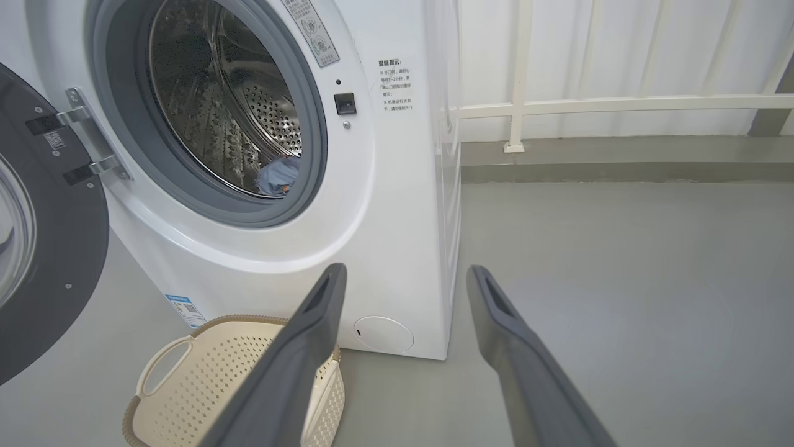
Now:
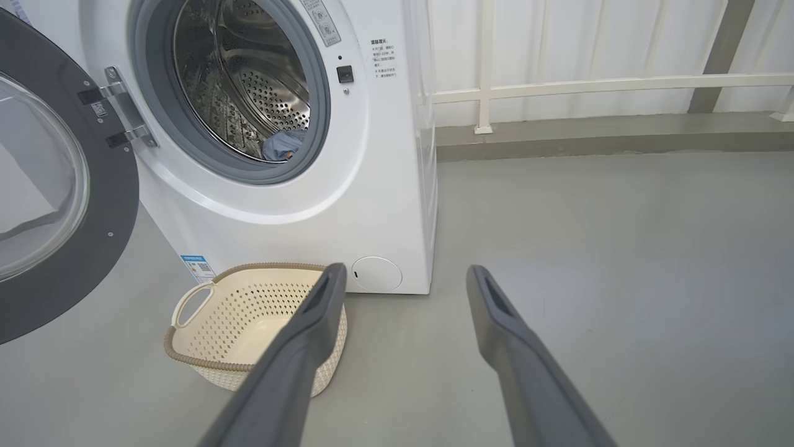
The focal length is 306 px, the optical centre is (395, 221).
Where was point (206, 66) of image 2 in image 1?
[203, 80]
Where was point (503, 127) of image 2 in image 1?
[536, 145]
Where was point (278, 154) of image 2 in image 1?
[273, 187]
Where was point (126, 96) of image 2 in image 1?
[91, 122]
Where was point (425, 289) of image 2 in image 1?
[442, 355]
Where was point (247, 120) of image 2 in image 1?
[250, 140]
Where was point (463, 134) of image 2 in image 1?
[491, 153]
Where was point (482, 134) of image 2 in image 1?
[512, 153]
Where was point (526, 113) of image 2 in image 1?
[562, 131]
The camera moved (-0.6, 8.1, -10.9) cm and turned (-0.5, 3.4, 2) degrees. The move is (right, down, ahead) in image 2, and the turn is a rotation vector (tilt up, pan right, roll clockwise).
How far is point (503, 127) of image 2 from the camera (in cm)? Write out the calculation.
Match in image 1: (536, 145)
Lens distortion: small
Without the rotation = (536, 145) rotated by (0.5, -3.4, -2) degrees = (512, 140)
Disparity in y = 140 − 127 = 13 px
Pixels from centre = 140 − 221 = -81 px
Depth = (focal length × move down − pixels from centre × move ahead) ÷ disparity = (306 × 8.1 − (-81) × (-10.9)) ÷ 13 = (2478.6 − 882.9) ÷ 13 = 1595.7 ÷ 13 = 122.7 cm
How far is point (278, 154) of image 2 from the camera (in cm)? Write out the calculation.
Match in image 1: (273, 187)
Lens distortion: small
Without the rotation = (273, 187) rotated by (0.5, -3.4, -2) degrees = (250, 188)
Disparity in y = 188 − 154 = 34 px
Pixels from centre = 188 − 221 = -33 px
Depth = (focal length × move down − pixels from centre × move ahead) ÷ disparity = (306 × 8.1 − (-33) × (-10.9)) ÷ 34 = (2478.6 − 359.7) ÷ 34 = 2118.9 ÷ 34 = 62.3 cm
